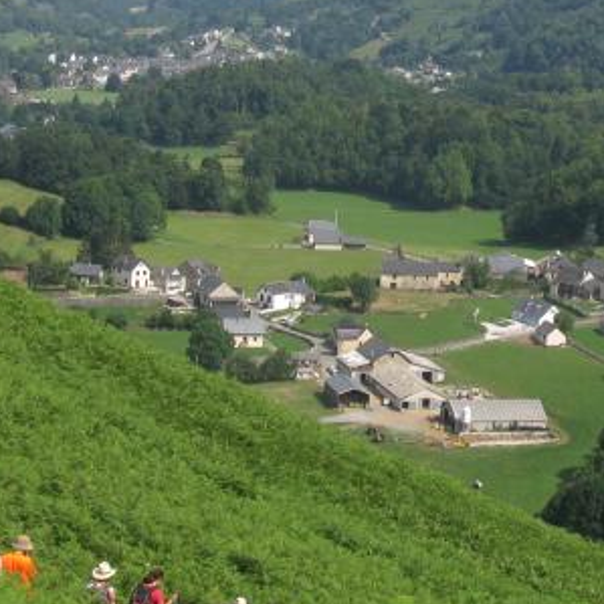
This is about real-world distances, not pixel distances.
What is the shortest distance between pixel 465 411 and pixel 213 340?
16.4 metres

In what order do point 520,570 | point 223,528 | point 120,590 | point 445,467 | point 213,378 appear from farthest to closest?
point 445,467 > point 213,378 > point 520,570 > point 223,528 > point 120,590

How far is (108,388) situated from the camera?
1070 inches

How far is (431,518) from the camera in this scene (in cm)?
2651

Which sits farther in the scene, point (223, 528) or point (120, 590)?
point (223, 528)

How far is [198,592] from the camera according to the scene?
1766 centimetres

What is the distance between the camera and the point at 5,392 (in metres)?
23.5

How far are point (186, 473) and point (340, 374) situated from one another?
5533 centimetres

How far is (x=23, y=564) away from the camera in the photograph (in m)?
14.6

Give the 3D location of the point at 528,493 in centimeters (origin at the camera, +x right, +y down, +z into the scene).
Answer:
(994, 845, 6054)

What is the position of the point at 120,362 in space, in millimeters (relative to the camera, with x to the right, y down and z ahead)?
(-3887, 1299, 29068)

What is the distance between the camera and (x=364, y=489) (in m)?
26.8

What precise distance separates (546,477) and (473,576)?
4097cm

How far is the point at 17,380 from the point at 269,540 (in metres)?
6.54

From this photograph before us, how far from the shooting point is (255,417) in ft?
93.9

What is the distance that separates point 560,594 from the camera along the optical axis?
79.6ft

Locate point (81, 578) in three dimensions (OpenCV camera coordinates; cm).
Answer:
(-277, 348, 1709)

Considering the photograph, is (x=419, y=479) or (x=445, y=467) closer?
(x=419, y=479)

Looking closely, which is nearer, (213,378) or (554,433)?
(213,378)

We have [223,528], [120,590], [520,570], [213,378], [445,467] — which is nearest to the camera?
[120,590]

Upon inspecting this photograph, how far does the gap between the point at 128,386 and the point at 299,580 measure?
31.9 ft

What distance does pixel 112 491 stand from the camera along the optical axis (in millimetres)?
20556

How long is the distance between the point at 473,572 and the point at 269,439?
225 inches
